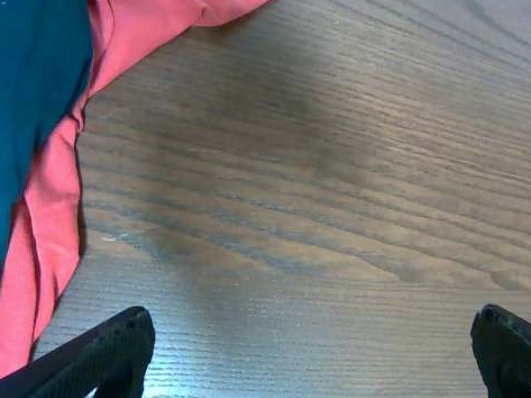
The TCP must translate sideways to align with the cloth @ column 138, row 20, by 4.1 in to the left.
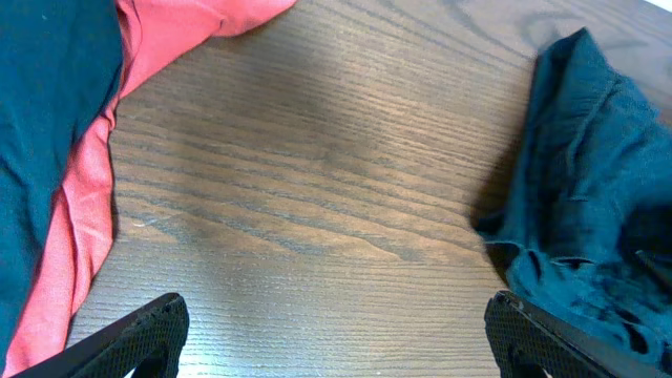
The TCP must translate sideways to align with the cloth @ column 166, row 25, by 4.5 in to the left.
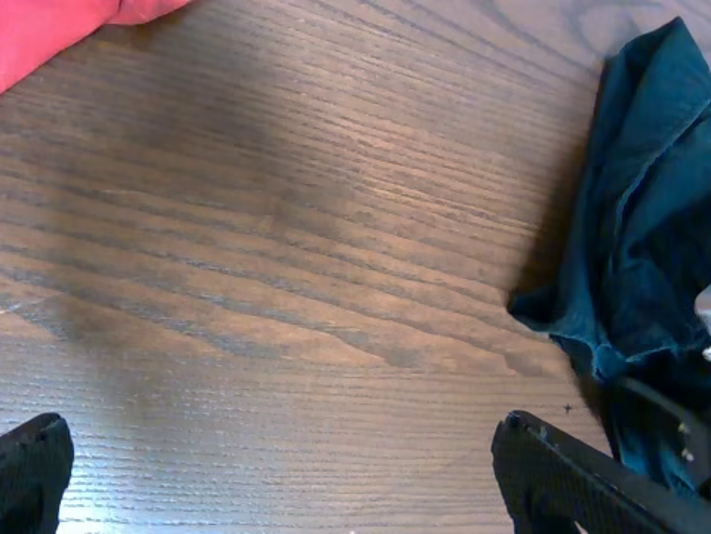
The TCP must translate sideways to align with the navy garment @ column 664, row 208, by 9.1 in to the right.
